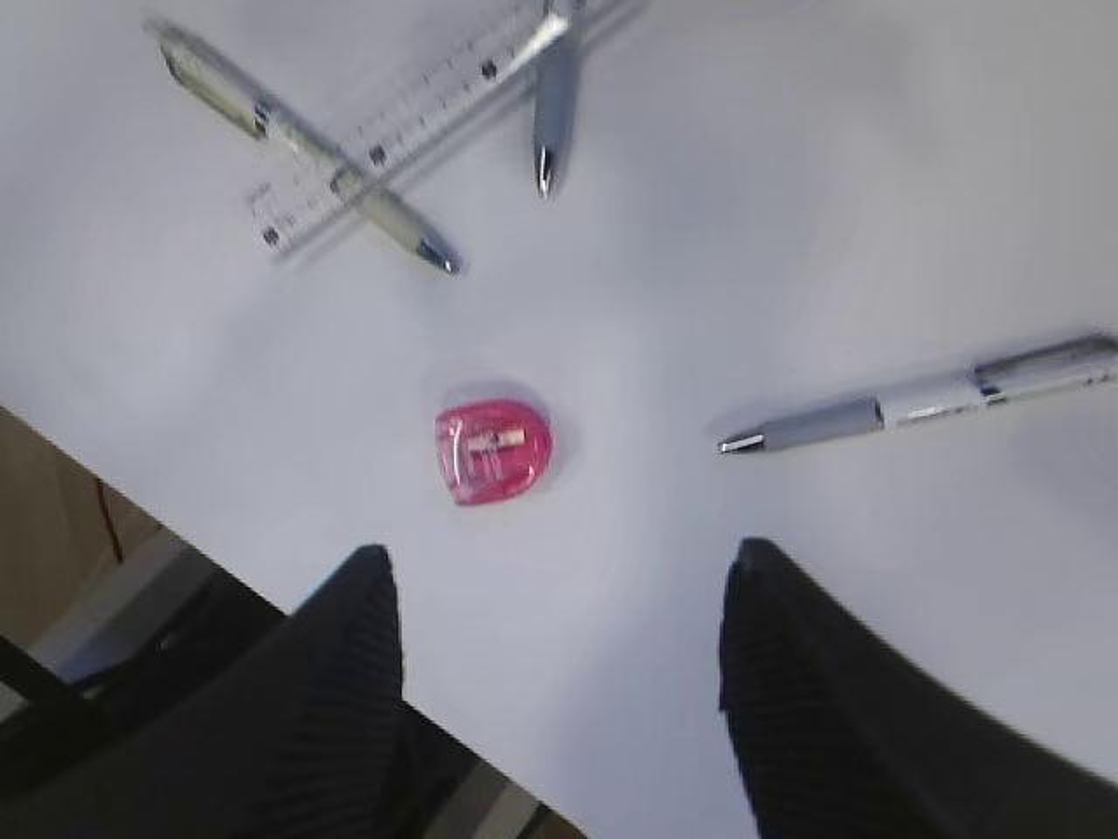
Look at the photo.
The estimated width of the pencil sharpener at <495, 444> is 41mm.
